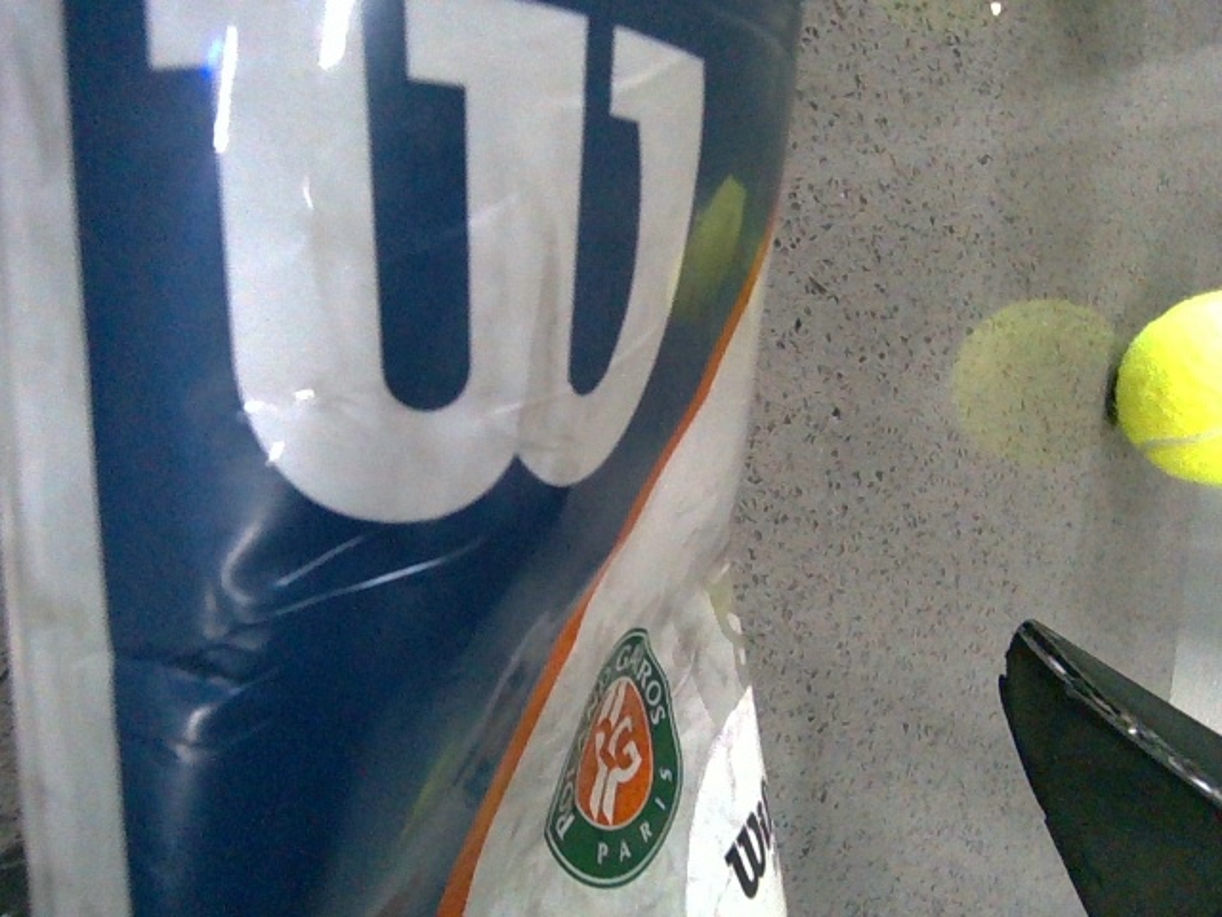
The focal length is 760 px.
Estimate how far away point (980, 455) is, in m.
0.239
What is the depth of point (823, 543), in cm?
19.3
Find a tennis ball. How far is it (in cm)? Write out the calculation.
Pixel: (1169, 377)
Endpoints: (1168, 310), (1168, 472)
Apparent size = 472 - 310 = 162 px
True size ≈ 6.0 cm
Depth = focal length × true size / apparent size = 760 × 6.0 / 162 = 28.1 cm
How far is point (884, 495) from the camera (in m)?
0.207
